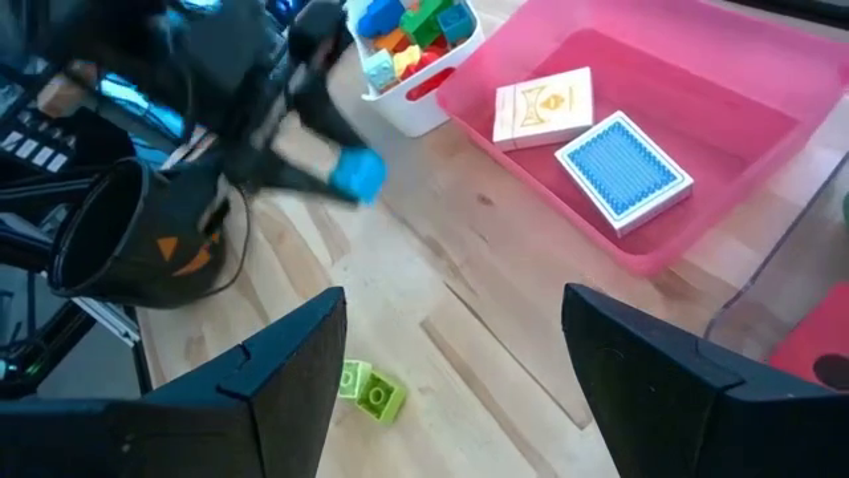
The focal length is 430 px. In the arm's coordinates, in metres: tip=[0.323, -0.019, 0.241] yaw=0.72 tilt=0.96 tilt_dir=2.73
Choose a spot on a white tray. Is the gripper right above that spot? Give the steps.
White tray: at (418, 92)
Spot straight below the gripper: (622, 403)
Gap right in the picture ≈ -0.130 m
Gap up in the picture ≈ 0.303 m
Picture right, in the arm's axes = (cos(yaw), sin(yaw)) = (cos(0.72), sin(0.72)) = (0.752, 0.659)
Picture up, in the arm's axes = (-sin(yaw), cos(yaw)) = (-0.659, 0.752)
Move = gap right * picture right + gap up * picture up = -0.130 * (0.752, 0.659) + 0.303 * (-0.659, 0.752) = (-0.297, 0.142) m
Goal = tip + move = (0.323, -0.019) + (-0.297, 0.142) = (0.026, 0.123) m
Distance to move = sqrt((-0.297)^2 + 0.142^2) = 0.329 m
Lined up (within 0.02 m)? 0.329 >= 0.02, so no
